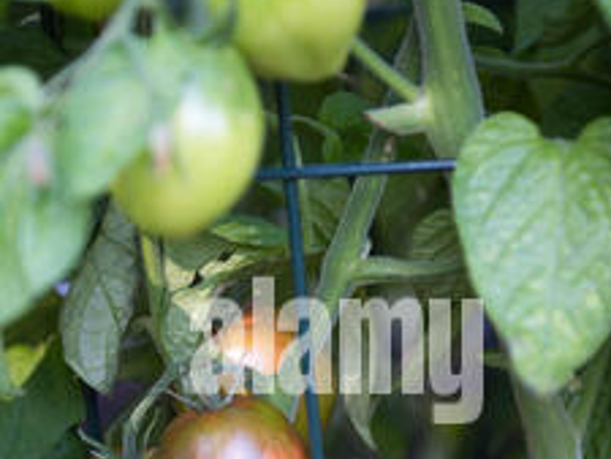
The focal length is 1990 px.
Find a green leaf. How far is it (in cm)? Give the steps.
Location: (552, 240)
Edge pixels: (525, 118), (568, 378)
Size in pixels = √((568 - 525)² + (378 - 118)²) = 264 px
Actual size ≈ 9.0 cm
Distance = focal length · actual size / size in pixels = 1990 · 9.0 / 264 = 67.8 cm
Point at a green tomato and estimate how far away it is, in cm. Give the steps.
Location: (194, 139)
Edge pixels: (172, 237), (215, 47)
Size in pixels = √((215 - 172)² + (237 - 47)²) = 195 px
Actual size ≈ 5.9 cm
Distance = focal length · actual size / size in pixels = 1990 · 5.9 / 195 = 60.2 cm
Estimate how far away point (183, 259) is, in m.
0.79
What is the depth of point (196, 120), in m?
0.60
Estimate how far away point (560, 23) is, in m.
0.84
